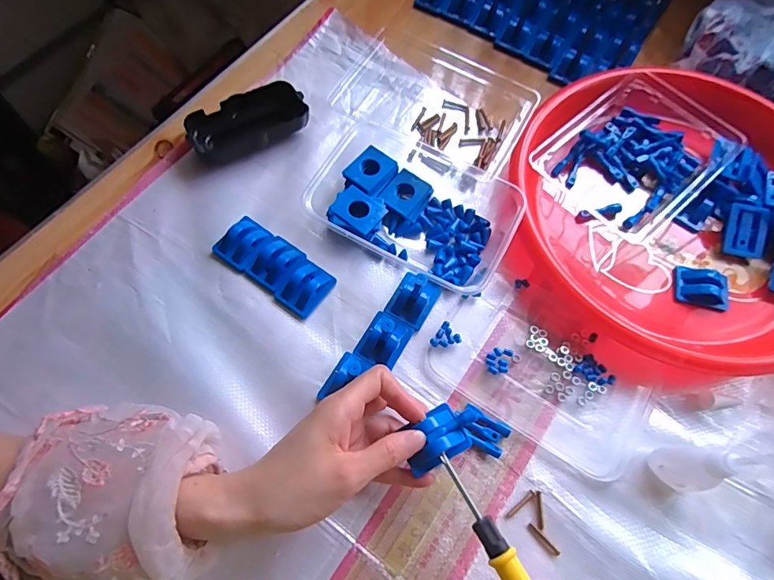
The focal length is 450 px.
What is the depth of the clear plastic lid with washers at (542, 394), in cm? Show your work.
Opposite edges: (470, 356), (636, 452)
Actual size ≈ 15.2 cm
Apparent size = √((636 - 470)² + (452 - 356)²) = 192 px
Depth = focal length · actual size / apparent size = 450 · 15.2 / 192 = 35.6 cm
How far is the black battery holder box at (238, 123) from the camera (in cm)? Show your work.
Opposite edges: (190, 144), (303, 97)
Actual size ≈ 11.5 cm
Apparent size = √((303 - 190)² + (144 - 97)²) = 122 px
Depth = focal length · actual size / apparent size = 450 · 11.5 / 122 = 42.4 cm
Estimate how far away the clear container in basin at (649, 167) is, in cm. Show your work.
Opposite edges: (574, 116), (721, 216)
Actual size ≈ 16.4 cm
Apparent size = √((721 - 574)² + (216 - 116)²) = 178 px
Depth = focal length · actual size / apparent size = 450 · 16.4 / 178 = 41.5 cm
